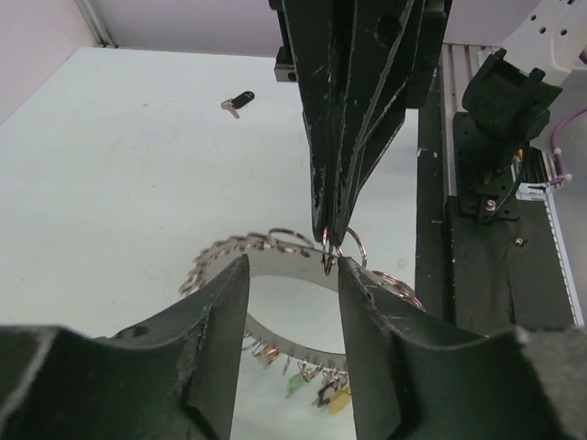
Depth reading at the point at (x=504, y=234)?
Approx. 428 millimetres.

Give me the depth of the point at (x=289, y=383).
Approx. 343 millimetres.

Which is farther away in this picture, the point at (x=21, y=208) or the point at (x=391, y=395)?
The point at (x=21, y=208).

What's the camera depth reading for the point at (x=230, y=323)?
Approx. 113 millimetres.

